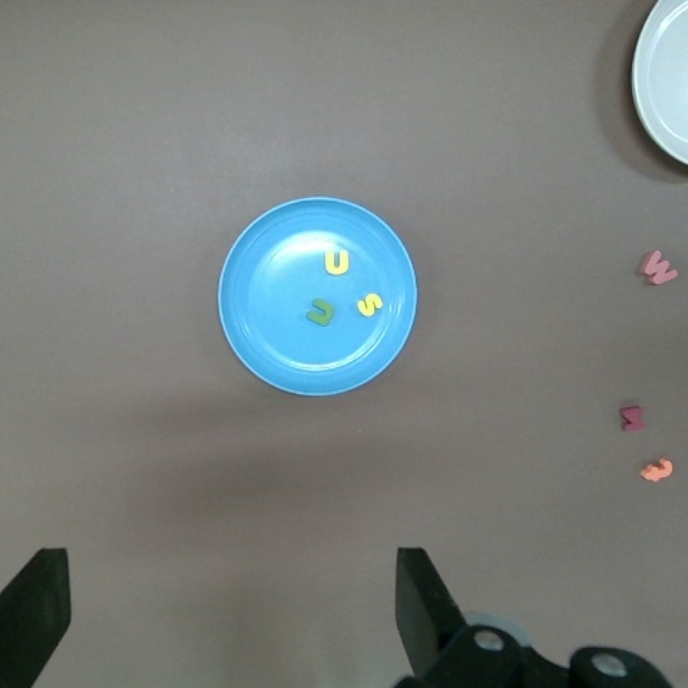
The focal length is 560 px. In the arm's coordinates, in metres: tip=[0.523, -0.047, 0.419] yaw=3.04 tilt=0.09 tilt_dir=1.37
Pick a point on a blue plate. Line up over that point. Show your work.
Blue plate: pixel (274, 336)
Where the gripper would land: (263, 337)
Error right in the picture ~ 0.012 m
Error up in the picture ~ 0.001 m
Picture right, in the arm's axes = (cos(yaw), sin(yaw)) = (cos(3.04), sin(3.04)) = (-0.995, 0.101)
Picture up, in the arm's axes = (-sin(yaw), cos(yaw)) = (-0.101, -0.995)
Move = error right * picture right + error up * picture up = 0.012 * (-0.995, 0.101) + 0.001 * (-0.101, -0.995) = (-0.012, 0.000) m
New position = tip + move = (0.523, -0.047) + (-0.012, 0.000) = (0.511, -0.047) m
Distance to move = sqrt((-0.012)**2 + 0.000**2) = 0.012 m
Lined up before the move (within 0.02 m)? 0.012 < 0.02, so yes
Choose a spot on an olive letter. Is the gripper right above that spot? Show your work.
Olive letter: pixel (320, 310)
Where the gripper would land: (263, 337)
Error right in the picture ~ 0.060 m
Error up in the picture ~ 0.026 m
Picture right, in the arm's axes = (cos(yaw), sin(yaw)) = (cos(3.04), sin(3.04)) = (-0.995, 0.101)
Picture up, in the arm's axes = (-sin(yaw), cos(yaw)) = (-0.101, -0.995)
Move = error right * picture right + error up * picture up = 0.060 * (-0.995, 0.101) + 0.026 * (-0.101, -0.995) = (-0.062, -0.020) m
New position = tip + move = (0.523, -0.047) + (-0.062, -0.020) = (0.461, -0.067) m
Distance to move = sqrt((-0.062)**2 + (-0.020)**2) = 0.065 m
Lined up (within 0.02 m)? 0.065 >= 0.02, so no
